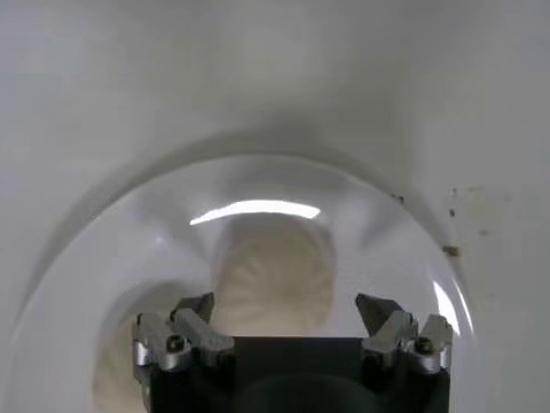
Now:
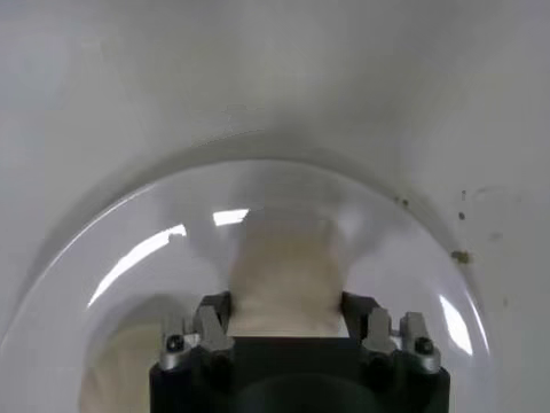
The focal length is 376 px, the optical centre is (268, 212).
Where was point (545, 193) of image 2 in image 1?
[531, 190]
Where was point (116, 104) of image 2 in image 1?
[118, 101]
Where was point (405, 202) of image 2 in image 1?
[400, 198]
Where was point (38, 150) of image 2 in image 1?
[41, 145]
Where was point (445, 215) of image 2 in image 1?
[436, 211]
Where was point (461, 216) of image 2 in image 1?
[451, 213]
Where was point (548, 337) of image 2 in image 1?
[531, 327]
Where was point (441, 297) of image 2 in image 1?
[433, 288]
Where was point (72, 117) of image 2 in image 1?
[75, 113]
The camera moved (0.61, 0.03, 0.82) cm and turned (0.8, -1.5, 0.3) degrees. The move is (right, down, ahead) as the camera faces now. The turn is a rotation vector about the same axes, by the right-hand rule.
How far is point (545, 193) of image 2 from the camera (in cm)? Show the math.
Same point in image 1: (531, 190)
Lens distortion: small
Corrected for the turn = (531, 190) rotated by (-0.8, 1.5, -0.3) degrees = (546, 193)
Shift in x = 546 - 545 = 1 px, too small to triangulate
Depth by eye ≈ 28.2 cm
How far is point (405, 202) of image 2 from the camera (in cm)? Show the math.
Same point in image 1: (400, 198)
Lens distortion: small
Corrected for the turn = (400, 198) rotated by (-0.8, 1.5, -0.3) degrees = (411, 202)
Shift in x = 411 - 405 = 6 px, too small to triangulate
Depth by eye ≈ 27.1 cm
